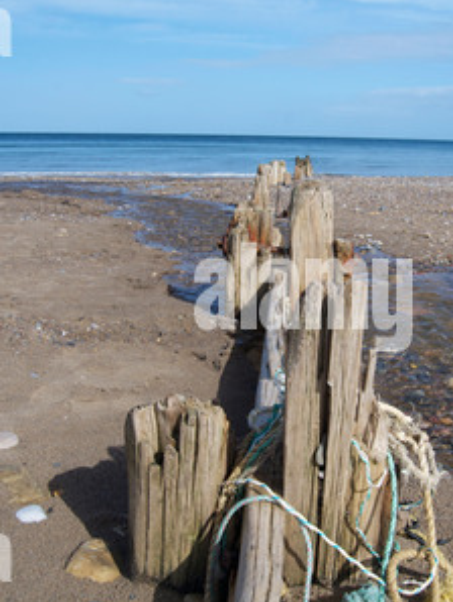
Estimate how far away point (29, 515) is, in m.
3.461
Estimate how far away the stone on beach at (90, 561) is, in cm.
303.9
